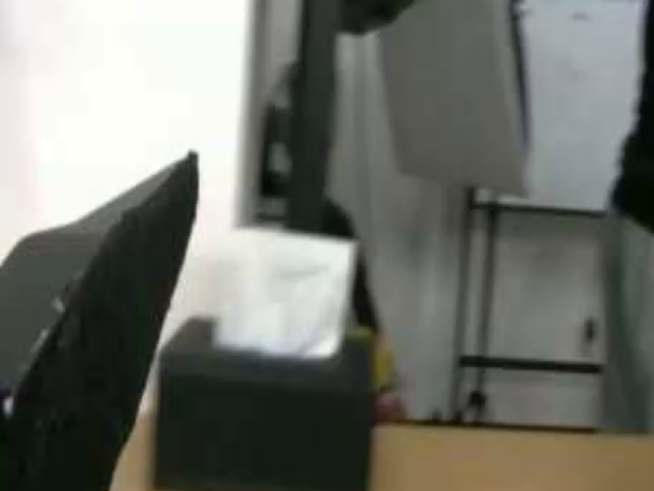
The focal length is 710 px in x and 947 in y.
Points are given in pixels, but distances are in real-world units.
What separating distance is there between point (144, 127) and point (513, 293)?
9.375 feet

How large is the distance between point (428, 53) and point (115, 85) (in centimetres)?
127.3

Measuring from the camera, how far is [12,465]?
8.3 centimetres

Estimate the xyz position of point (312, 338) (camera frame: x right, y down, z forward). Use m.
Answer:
(-0.012, 0.068, 0.708)

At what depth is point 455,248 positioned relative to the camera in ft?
11.219

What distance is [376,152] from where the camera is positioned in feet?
10.940

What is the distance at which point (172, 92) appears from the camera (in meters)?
0.792

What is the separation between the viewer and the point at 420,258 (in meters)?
3.435

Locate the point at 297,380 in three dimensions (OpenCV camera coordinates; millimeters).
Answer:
(-24, 90, 644)

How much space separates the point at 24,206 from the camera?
79.5 cm

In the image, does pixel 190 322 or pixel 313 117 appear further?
pixel 313 117

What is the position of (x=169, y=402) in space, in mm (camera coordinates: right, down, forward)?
(-135, 102, 645)

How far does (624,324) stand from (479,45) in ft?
2.185

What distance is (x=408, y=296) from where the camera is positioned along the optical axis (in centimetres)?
346.1

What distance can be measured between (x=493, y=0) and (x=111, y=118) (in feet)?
3.783

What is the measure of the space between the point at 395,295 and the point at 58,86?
9.056 ft

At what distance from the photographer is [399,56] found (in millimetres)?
2014

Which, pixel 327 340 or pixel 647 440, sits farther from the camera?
pixel 647 440

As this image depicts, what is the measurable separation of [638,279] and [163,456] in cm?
105.6

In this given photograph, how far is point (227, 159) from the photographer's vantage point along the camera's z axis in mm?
803
